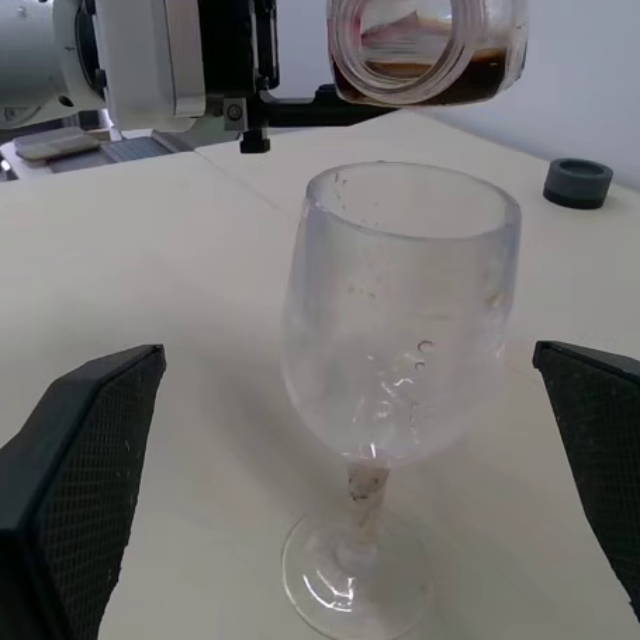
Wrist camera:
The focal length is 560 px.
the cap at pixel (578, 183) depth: 55.3 cm
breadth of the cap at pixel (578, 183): 5.8 cm
